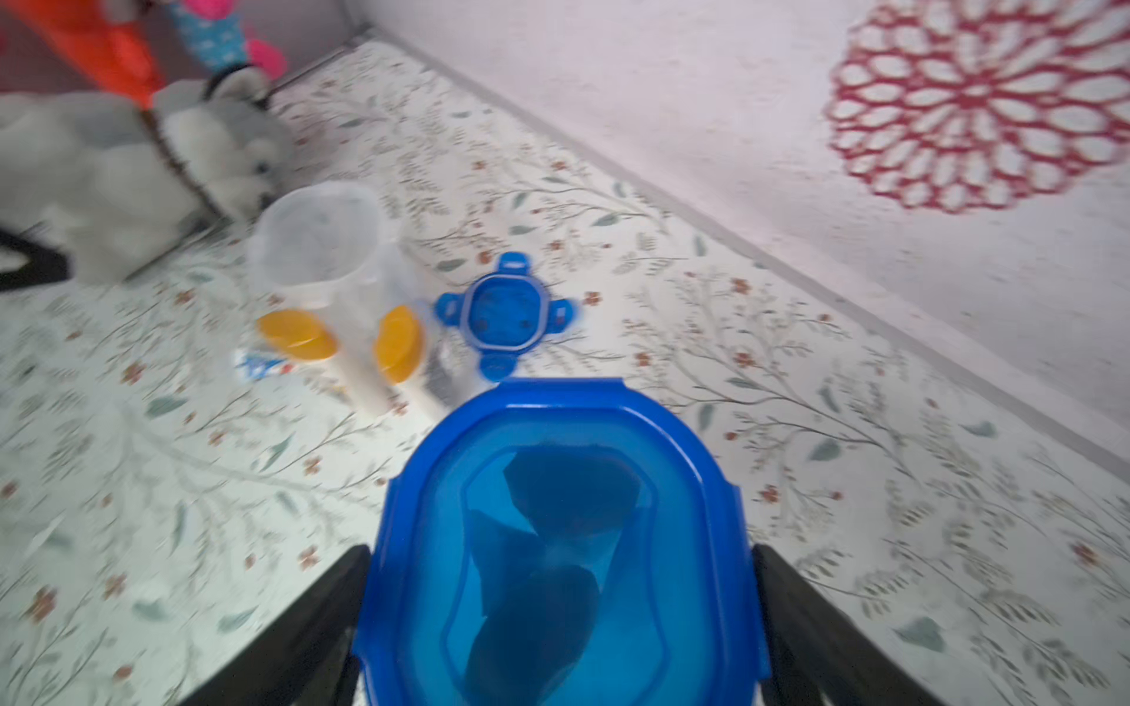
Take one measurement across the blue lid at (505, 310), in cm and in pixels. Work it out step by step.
True size ≈ 8.8 cm
Edge pixels: (467, 341), (540, 282)
Size in the image = sqrt((540 - 467)^2 + (341 - 282)^2) = 94 px
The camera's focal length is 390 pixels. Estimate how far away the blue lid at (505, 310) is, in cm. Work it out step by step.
Depth = focal length * true size / size in the image = 390 * 8.8 / 94 = 36.5 cm
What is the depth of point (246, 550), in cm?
29.1
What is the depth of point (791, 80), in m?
0.326
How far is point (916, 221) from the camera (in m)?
0.334
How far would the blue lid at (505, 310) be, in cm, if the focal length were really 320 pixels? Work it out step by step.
Depth = focal length * true size / size in the image = 320 * 8.8 / 94 = 30.0 cm
